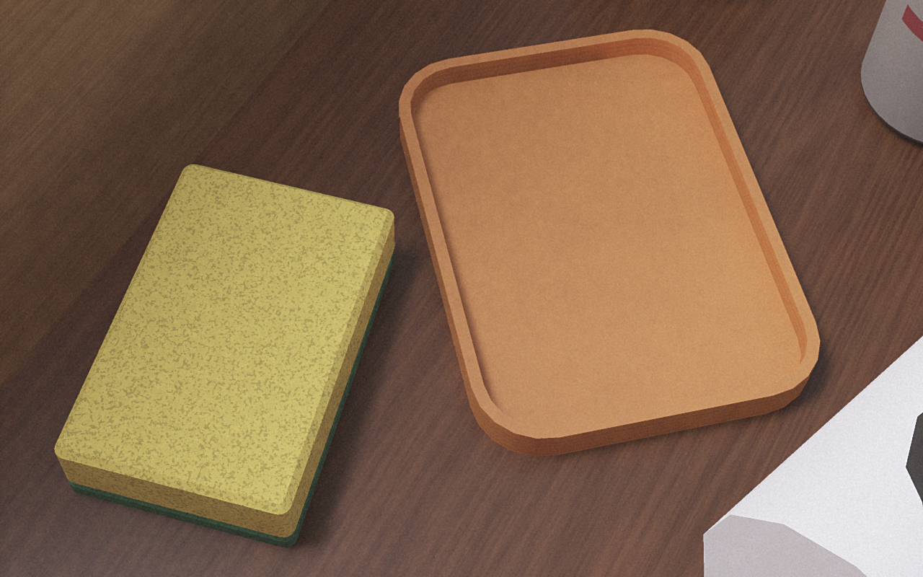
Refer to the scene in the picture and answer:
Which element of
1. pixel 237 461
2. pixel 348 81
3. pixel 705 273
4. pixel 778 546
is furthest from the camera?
pixel 348 81

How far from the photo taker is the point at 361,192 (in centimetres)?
46.3

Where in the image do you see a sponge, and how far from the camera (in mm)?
(231,355), 402 mm

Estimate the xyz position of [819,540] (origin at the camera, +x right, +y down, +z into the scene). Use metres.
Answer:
(0.050, 0.035, 0.203)

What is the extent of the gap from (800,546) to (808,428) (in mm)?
221

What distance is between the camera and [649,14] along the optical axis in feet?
1.67

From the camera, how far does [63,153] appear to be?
0.54 metres

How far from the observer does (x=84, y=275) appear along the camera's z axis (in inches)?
23.22

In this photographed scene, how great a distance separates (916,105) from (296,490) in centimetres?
23.2

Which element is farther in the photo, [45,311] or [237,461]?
[45,311]

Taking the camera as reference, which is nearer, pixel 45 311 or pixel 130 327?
pixel 130 327

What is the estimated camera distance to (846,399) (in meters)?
0.43

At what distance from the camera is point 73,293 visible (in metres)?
0.59

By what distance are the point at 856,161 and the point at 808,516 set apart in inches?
11.37

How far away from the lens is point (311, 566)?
0.40 m

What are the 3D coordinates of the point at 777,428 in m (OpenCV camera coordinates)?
(0.091, 0.040, 0.422)

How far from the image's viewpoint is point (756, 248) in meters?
0.45

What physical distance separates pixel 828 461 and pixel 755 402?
0.20 meters
